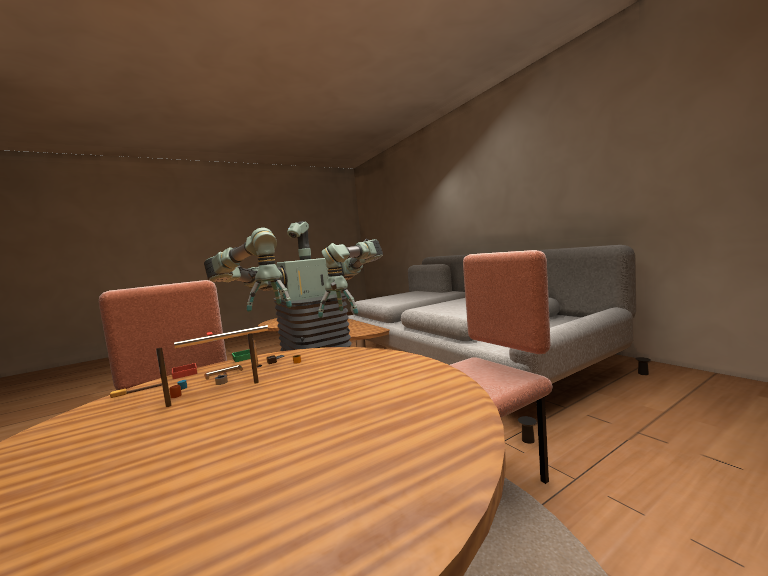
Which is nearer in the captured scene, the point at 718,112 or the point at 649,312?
the point at 718,112

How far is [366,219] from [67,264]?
4.733 meters

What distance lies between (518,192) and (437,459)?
3761mm

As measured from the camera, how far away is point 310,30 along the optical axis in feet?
8.788

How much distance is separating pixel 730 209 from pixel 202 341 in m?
3.403

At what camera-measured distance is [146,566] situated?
0.476 metres

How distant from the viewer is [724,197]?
95.63 inches

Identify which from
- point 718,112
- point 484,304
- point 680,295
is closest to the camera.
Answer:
point 484,304

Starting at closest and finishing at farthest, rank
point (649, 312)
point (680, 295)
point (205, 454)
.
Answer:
point (205, 454)
point (680, 295)
point (649, 312)

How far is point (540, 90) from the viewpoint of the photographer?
136.39 inches

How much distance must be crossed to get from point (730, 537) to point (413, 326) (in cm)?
210.7

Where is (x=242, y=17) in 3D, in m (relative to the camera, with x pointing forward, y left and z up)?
(2.469, 1.032, 1.972)

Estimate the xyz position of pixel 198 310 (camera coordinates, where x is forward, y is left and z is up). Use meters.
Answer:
(1.688, 0.925, -0.112)

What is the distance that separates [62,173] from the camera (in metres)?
4.722

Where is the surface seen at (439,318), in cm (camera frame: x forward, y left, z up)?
(271.9, -44.6, -24.5)

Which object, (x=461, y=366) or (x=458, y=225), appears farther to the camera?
(x=458, y=225)

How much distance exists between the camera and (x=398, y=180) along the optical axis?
18.889ft

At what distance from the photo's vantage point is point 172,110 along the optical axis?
3.777 m

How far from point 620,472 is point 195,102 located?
4.735 m

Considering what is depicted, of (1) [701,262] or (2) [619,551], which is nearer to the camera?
(2) [619,551]

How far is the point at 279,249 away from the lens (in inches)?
248.41

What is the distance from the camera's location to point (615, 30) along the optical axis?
2.850m

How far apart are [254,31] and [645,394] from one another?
3.946m
